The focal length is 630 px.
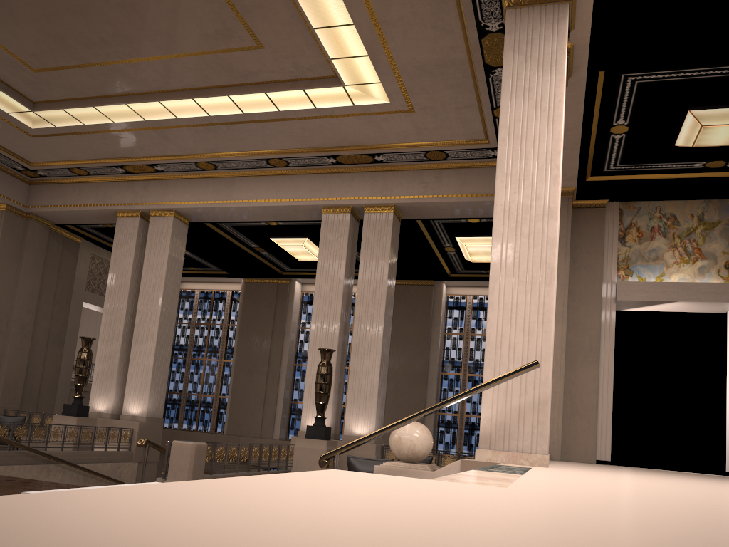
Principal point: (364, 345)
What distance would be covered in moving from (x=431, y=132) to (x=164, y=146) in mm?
6286

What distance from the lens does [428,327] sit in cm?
2054

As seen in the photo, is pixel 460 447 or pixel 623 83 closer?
pixel 623 83

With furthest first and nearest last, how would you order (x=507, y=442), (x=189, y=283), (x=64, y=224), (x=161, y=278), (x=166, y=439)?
(x=189, y=283) → (x=166, y=439) → (x=64, y=224) → (x=161, y=278) → (x=507, y=442)

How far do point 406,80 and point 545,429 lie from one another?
7214 mm

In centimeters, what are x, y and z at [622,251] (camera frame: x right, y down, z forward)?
(526, -193, 1279)

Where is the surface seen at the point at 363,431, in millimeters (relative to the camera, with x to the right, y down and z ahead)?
(-23, 1870, 13685)

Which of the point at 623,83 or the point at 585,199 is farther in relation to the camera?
the point at 585,199

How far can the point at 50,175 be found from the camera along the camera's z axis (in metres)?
16.8

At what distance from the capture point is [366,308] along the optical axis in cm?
1412

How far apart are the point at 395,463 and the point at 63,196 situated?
14.1 meters

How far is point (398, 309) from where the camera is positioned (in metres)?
20.9

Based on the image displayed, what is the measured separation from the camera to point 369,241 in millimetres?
14349

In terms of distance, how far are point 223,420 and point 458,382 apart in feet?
28.3

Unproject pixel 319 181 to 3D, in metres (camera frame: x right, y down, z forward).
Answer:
(-1.06, -3.85, 14.77)

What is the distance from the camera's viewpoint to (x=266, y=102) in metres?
12.2

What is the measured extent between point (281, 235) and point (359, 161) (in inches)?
174

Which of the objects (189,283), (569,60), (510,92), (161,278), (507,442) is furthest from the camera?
(189,283)

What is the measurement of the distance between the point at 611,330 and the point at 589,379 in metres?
1.09

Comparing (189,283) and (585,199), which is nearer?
(585,199)

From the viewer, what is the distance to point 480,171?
13689mm

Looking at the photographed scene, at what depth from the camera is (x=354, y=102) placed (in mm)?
11883

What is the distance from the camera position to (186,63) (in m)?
11.3
